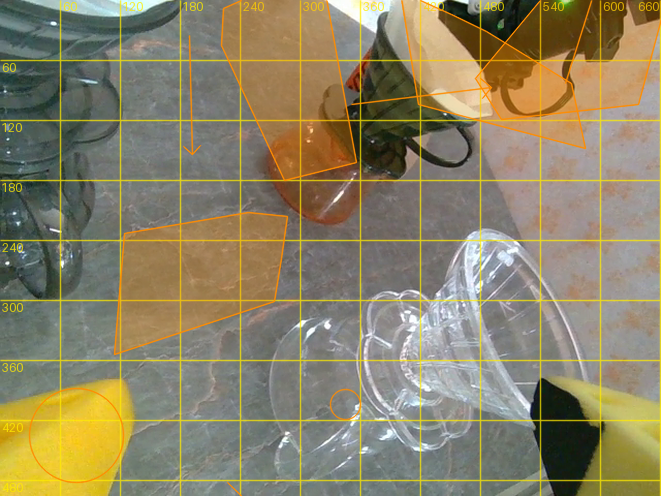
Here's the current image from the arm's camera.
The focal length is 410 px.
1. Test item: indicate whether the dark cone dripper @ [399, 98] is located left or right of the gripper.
Right.
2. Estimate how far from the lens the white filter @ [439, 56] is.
272 mm.
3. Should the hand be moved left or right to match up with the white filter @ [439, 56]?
Right.
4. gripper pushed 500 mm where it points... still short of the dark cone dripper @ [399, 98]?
No.
